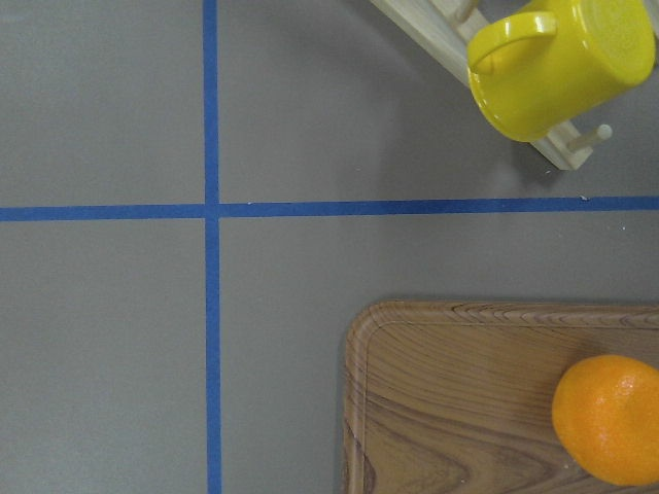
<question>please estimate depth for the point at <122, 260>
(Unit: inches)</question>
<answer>13.5 in.</answer>
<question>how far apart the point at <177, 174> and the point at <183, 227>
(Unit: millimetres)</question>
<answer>39 mm.</answer>
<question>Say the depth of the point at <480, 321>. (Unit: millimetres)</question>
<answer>327 mm.</answer>
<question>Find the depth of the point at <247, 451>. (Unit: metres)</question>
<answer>0.343 m.</answer>
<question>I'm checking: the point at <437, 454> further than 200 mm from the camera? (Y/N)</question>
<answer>Y.</answer>
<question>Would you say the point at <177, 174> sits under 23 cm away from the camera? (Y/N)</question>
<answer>N.</answer>
